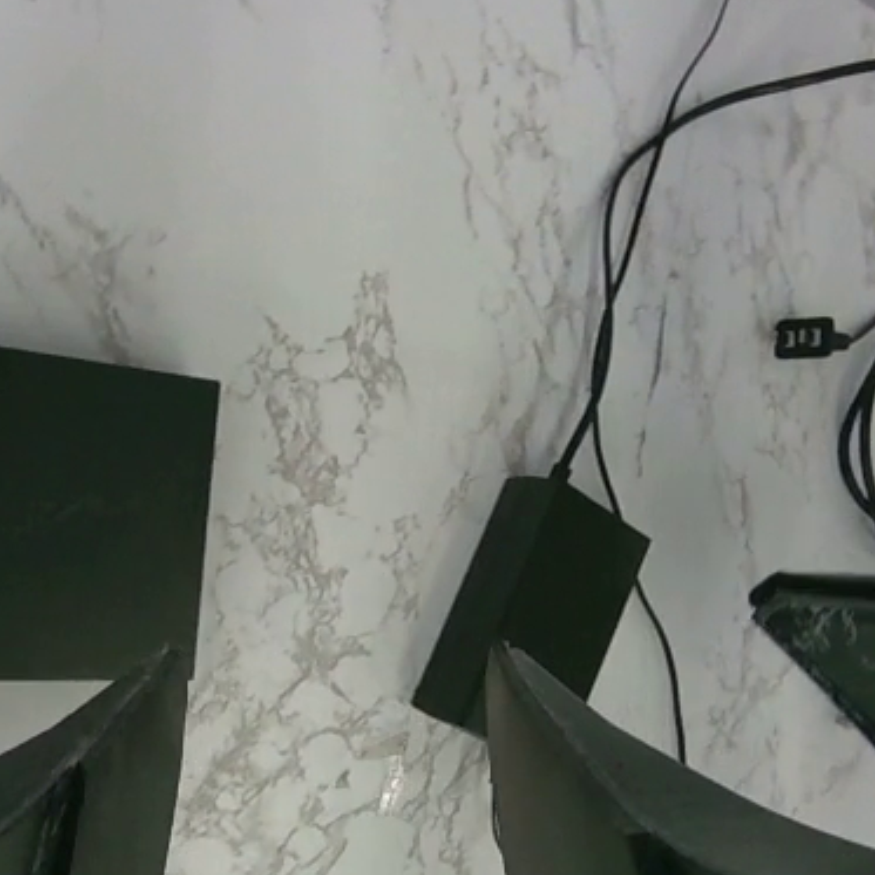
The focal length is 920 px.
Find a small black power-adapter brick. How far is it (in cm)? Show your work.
Position in the image: (554, 566)
Endpoints: (464, 584), (608, 645)
Size in the image = √((608 - 464)² + (645 - 584)²) = 156 px
Actual size ≈ 6.4 cm
Distance = focal length · actual size / size in the image = 920 · 6.4 / 156 = 37.7 cm
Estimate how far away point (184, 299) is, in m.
0.317
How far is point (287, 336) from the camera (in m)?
0.337
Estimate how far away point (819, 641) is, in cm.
27.7
